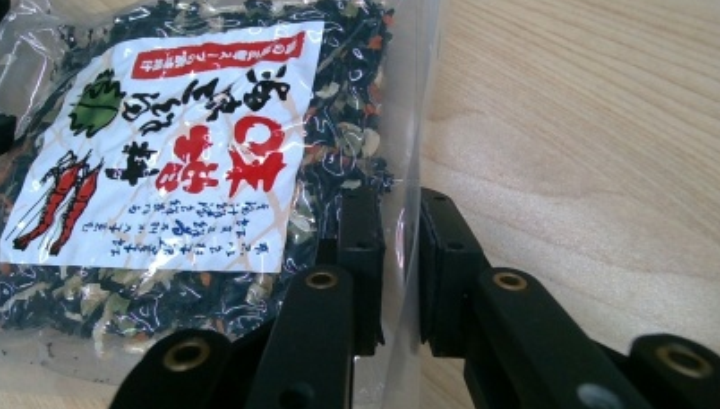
Question: Of the seaweed packet located at (172, 160) and pixel (548, 20), which sits deeper in the scene?
Answer: Pixel (548, 20).

Question: Which is farther away in this picture, pixel (439, 327) or pixel (231, 18)?
Answer: Pixel (231, 18).

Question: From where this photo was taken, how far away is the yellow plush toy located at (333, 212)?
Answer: The camera can't see the yellow plush toy from here.

